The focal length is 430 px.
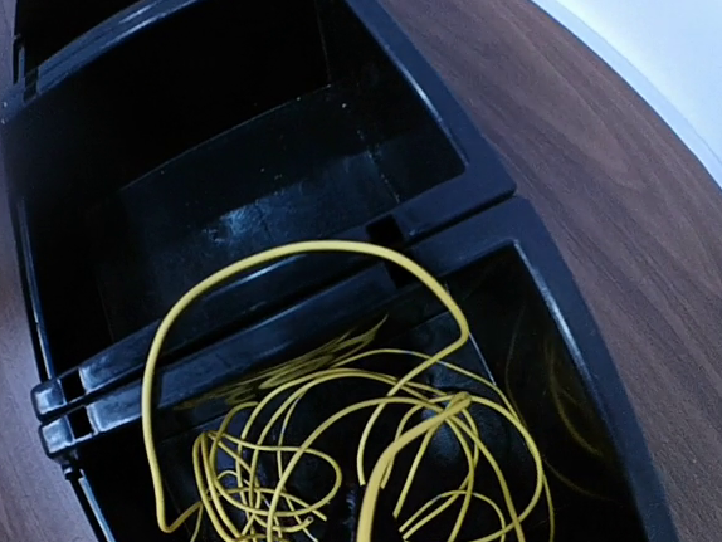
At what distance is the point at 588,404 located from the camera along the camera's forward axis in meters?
0.085

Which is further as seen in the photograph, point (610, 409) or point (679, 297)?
point (679, 297)

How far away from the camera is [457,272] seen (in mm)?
94

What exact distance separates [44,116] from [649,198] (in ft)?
0.886

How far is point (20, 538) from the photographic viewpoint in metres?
0.148

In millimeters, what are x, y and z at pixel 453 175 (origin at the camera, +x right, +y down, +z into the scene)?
(24, -25, 109)

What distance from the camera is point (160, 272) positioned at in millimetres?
178

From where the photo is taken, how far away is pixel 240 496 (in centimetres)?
14.4

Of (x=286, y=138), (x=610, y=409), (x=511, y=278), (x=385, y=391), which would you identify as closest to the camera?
(x=610, y=409)

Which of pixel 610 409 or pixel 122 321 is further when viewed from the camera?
pixel 122 321

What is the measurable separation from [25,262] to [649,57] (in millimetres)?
341

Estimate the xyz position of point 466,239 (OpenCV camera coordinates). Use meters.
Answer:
(0.023, -0.007, 0.094)

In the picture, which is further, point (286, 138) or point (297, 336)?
point (286, 138)

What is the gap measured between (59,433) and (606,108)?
0.268 m

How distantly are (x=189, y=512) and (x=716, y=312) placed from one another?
0.832 feet

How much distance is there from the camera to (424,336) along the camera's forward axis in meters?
0.163

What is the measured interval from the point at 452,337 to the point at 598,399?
83 mm

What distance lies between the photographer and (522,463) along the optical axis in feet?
0.484

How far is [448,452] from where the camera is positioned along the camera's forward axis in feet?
0.488

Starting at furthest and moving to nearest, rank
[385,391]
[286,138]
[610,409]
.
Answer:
[286,138] > [385,391] > [610,409]

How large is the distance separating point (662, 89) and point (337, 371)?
9.75 inches

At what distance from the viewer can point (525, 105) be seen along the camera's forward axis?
0.192 metres

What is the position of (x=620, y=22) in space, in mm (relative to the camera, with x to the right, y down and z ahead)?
(157, -150, 195)
